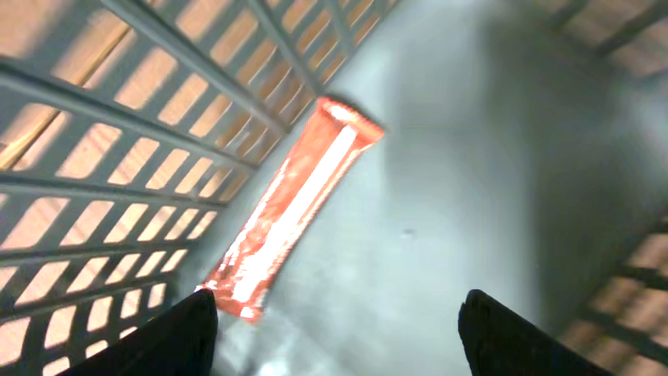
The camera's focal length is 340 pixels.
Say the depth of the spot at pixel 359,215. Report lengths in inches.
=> 9.9
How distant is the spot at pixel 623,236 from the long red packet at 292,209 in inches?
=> 8.8
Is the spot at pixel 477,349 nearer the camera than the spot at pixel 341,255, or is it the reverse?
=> spot at pixel 477,349
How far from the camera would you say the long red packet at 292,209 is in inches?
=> 9.9
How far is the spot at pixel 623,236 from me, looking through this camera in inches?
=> 8.6
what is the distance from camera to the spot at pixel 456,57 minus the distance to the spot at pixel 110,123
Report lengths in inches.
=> 4.1
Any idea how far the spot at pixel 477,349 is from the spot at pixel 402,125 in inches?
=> 7.4
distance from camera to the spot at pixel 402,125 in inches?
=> 9.9
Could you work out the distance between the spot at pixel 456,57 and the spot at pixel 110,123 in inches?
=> 8.8
